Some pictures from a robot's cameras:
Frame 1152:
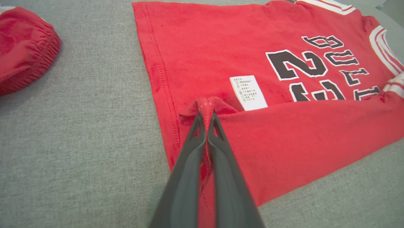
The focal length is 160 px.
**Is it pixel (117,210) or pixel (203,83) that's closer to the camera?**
pixel (117,210)

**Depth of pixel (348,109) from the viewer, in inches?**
6.7

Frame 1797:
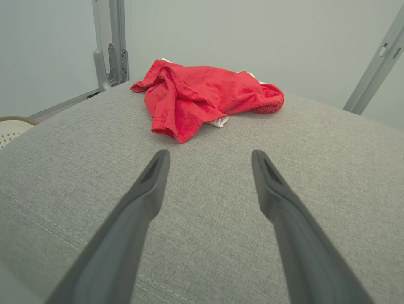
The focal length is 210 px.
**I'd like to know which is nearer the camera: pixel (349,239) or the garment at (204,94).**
pixel (349,239)

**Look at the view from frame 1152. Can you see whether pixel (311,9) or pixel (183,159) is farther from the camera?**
pixel (311,9)

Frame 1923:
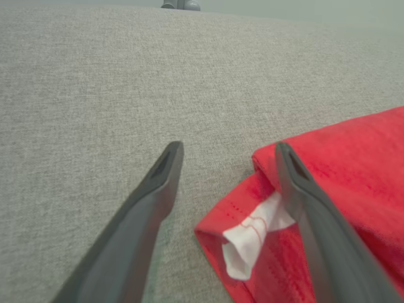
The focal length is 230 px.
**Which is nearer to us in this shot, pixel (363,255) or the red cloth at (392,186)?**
pixel (363,255)

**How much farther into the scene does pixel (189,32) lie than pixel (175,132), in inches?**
3.1

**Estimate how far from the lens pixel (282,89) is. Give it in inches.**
7.6

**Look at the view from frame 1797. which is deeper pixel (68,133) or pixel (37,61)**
pixel (37,61)

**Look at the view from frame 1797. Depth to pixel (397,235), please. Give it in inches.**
8.2

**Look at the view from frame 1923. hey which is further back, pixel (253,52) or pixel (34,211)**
pixel (253,52)

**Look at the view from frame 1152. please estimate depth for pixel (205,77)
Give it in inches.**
6.6

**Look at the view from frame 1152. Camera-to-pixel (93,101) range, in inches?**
5.5

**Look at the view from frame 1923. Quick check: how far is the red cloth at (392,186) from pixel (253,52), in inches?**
7.0

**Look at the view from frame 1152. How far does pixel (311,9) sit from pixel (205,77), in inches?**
9.5

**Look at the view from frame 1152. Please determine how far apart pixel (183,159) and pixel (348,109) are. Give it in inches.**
8.0

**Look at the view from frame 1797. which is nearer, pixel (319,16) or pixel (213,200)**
pixel (213,200)

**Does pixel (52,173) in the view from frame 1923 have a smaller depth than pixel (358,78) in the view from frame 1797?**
Yes.

